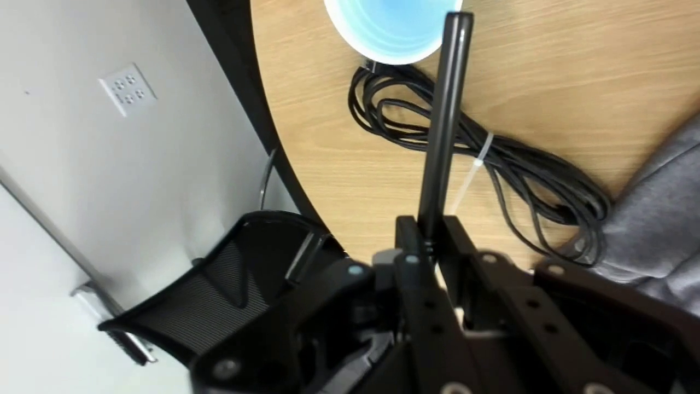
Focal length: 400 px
Input: From where this photo was taken, how far away is the pen at x=445, y=110? Don't guess: give 'can't see it' if it isn't shown.
Output: 5.8 in
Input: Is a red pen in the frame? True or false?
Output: false
Input: distance camera the spot at x=97, y=184
Output: 47.3 in
